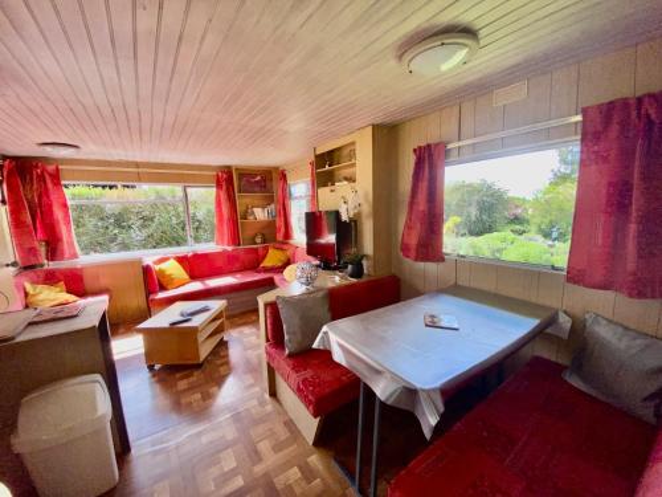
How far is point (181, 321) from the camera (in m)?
2.557
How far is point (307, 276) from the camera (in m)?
2.595
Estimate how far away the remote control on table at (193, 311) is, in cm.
278.9
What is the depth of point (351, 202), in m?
2.775
